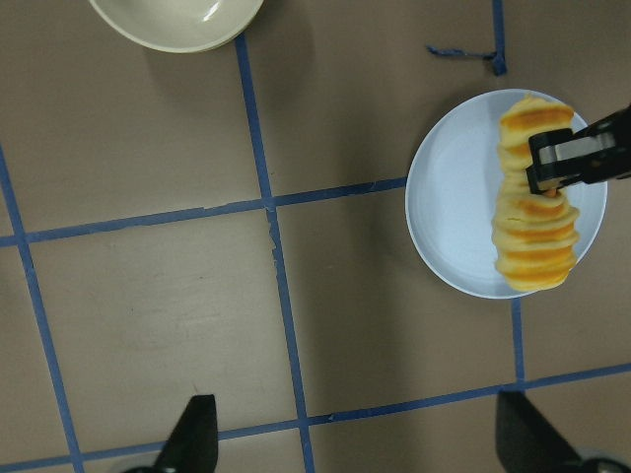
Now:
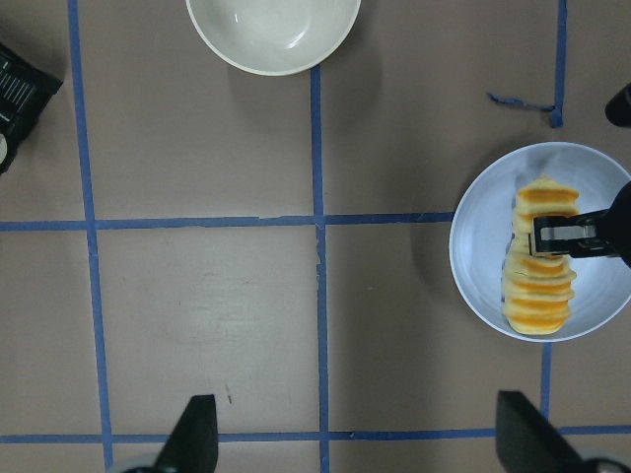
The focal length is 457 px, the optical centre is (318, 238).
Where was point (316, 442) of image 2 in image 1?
[296, 430]
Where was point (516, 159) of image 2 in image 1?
[463, 112]
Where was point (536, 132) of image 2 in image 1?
[481, 82]
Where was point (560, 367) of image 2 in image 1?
[531, 319]
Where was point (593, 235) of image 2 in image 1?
moved
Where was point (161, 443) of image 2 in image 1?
[139, 453]
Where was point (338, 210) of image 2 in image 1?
[287, 189]
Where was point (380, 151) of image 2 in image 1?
[321, 121]
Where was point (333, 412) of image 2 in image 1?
[309, 397]
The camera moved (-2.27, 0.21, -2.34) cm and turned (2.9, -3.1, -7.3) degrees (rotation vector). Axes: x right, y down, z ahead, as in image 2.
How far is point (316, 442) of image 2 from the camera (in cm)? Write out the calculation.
Match in image 1: (296, 430)
Lens distortion: small
Corrected for the turn = (296, 430) rotated by (-2.9, 3.1, 7.3) degrees = (294, 454)
Disparity in x = 294 - 316 = -22 px
Pixels from centre = 294 - 318 = -24 px
Depth = (focal length × move right - pixels from centre × move ahead) / disparity = (457 × (-2.27) - (-24) × (-2.34)) / (-22) = (-1037.39 - 56.16) / (-22) = -1093.55 / (-22) = 49.7 cm
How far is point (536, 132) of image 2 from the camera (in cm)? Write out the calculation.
Match in image 1: (481, 82)
Lens distortion: small
Corrected for the turn = (481, 82) rotated by (-2.9, 3.1, 7.3) degrees = (524, 128)
Disparity in x = 524 - 536 = -12 px
Pixels from centre = 524 - 318 = 206 px
Depth = (focal length × move right - pixels from centre × move ahead) / disparity = (457 × (-2.27) - 206 × (-2.34)) / (-12) = (-1037.39 - (-482.04)) / (-12) = -555.35 / (-12) = 46.3 cm
